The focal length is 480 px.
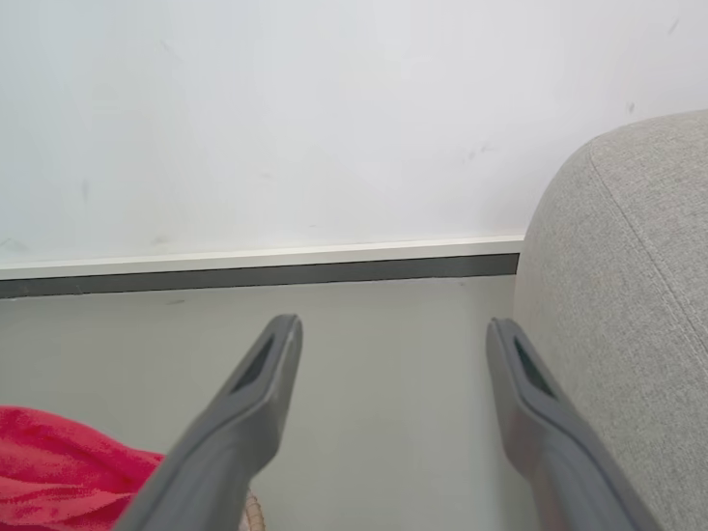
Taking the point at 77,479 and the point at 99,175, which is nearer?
the point at 77,479

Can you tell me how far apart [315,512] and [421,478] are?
0.393 ft

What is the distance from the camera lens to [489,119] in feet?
1.954

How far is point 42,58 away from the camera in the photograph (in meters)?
0.625

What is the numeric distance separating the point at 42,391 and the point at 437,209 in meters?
0.629

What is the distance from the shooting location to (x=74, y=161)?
709mm

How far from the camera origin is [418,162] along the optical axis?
64.3cm

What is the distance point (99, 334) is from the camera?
2.552ft

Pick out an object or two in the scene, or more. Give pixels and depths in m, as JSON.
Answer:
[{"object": "seat", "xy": [700, 301], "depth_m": 0.204}]

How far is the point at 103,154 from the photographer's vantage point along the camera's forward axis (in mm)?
697

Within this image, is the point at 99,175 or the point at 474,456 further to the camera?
the point at 99,175

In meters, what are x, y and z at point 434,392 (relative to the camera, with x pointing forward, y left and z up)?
(0.586, -0.100, -0.162)

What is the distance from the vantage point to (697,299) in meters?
0.206

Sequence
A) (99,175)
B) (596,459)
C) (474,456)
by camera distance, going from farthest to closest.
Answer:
1. (99,175)
2. (474,456)
3. (596,459)

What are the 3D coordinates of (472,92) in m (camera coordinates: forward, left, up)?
(0.578, -0.144, 0.213)

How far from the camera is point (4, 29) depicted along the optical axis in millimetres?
608

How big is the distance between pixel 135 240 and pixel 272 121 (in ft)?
1.056

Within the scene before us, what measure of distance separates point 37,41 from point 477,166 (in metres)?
0.571
